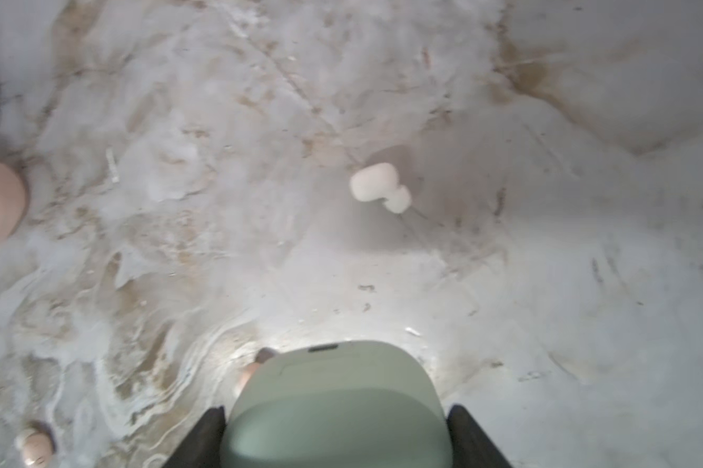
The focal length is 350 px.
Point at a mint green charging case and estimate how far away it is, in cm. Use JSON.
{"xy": [335, 445], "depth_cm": 8.1}
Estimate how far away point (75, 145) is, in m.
0.21
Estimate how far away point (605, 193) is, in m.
0.15
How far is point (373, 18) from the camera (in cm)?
15.8
